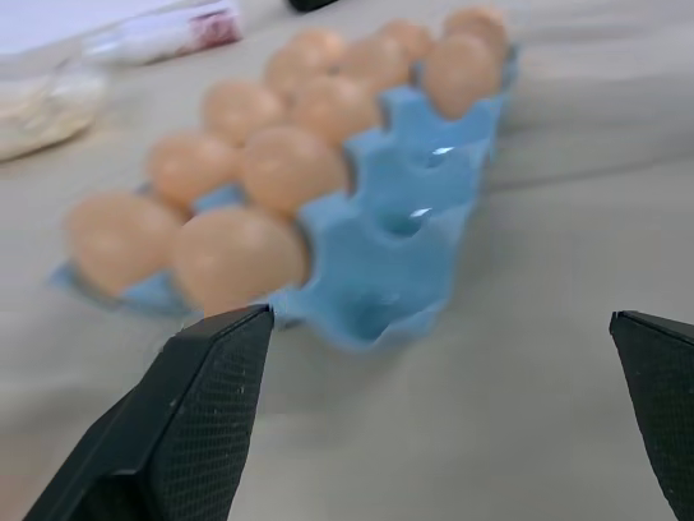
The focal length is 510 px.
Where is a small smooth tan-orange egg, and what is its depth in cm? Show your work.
Position in the image: (236, 253)
Edge pixels: (173, 278), (296, 232)
Apparent span = sqrt((296 - 173)^2 + (278 - 232)^2) = 131 px
Physical span ≈ 4.3 cm
Distance = focal length * physical span / apparent span = 510 * 4.3 / 131 = 16.7 cm
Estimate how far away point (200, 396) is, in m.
0.068
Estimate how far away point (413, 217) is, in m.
0.209
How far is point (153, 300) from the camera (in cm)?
17.4
